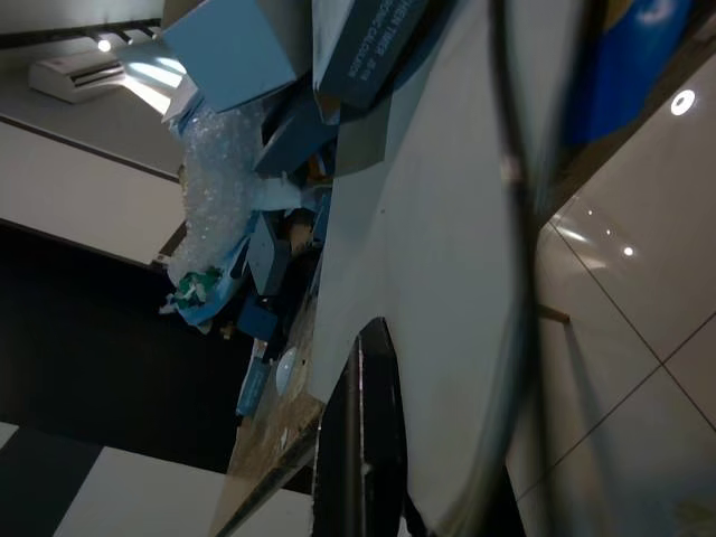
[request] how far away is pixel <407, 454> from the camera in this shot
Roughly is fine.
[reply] 7 cm
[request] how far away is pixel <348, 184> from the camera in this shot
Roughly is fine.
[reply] 16 cm
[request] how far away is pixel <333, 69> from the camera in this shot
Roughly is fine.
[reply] 14 cm
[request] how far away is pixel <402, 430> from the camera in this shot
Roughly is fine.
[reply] 7 cm
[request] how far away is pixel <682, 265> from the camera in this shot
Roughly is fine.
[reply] 82 cm
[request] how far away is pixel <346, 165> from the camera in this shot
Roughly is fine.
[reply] 16 cm
